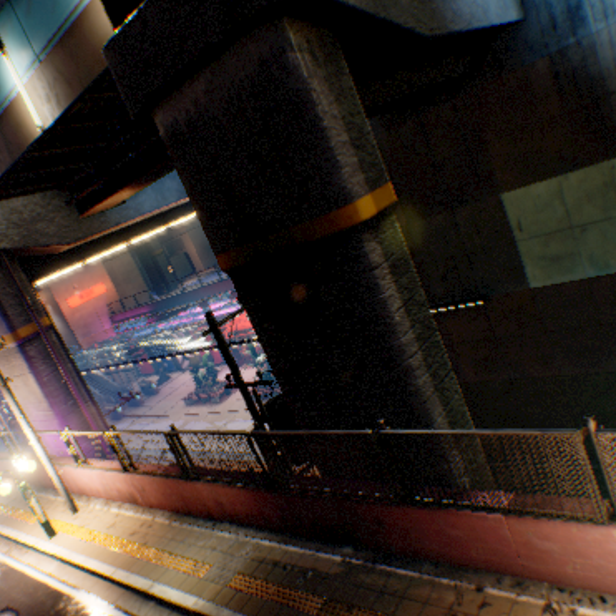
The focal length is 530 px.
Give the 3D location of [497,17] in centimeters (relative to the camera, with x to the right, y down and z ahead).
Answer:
(411, -647, 1288)

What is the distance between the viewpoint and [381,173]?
29.2 ft

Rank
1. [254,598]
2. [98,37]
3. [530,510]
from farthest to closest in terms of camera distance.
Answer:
[98,37] → [254,598] → [530,510]

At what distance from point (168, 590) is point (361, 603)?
385 cm

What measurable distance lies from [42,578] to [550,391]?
15836 millimetres

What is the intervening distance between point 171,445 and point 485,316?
1168 centimetres

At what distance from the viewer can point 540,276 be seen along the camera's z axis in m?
16.8

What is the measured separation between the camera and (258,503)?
32.0 ft

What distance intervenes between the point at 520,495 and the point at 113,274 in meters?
57.1

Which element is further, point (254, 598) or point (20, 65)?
point (20, 65)

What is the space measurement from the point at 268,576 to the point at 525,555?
13.4 ft

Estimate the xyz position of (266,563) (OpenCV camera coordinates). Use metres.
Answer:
(-0.77, 4.49, 9.08)

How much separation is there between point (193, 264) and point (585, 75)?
6868 cm

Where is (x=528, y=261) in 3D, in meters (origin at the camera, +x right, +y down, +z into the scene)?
(6.38, -1.32, 16.83)

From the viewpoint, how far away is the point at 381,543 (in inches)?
327

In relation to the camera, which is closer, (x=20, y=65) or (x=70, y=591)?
(x=70, y=591)

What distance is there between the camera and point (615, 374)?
16.9 meters

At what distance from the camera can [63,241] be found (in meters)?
18.2

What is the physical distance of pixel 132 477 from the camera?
12.4m

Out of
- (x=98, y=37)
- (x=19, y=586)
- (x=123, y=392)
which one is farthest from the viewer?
(x=123, y=392)

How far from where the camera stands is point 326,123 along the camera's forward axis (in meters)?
7.97

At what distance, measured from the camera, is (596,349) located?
16.9m

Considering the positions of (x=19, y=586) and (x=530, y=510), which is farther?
(x=19, y=586)
